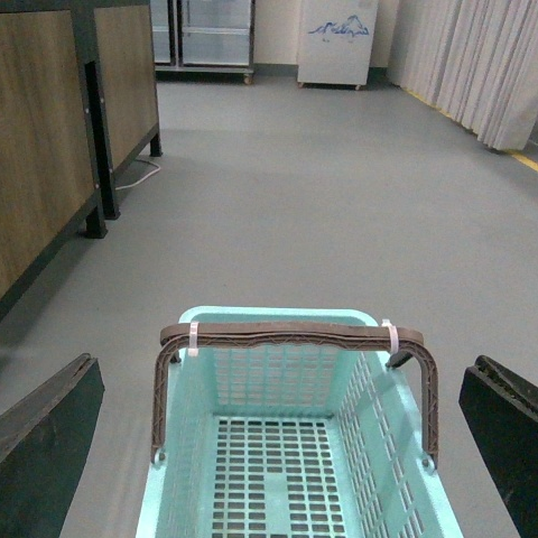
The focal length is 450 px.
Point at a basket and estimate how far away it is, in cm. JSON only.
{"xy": [374, 416], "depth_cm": 56.2}
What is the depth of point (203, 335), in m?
0.420
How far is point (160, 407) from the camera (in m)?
0.424
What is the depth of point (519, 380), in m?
0.089
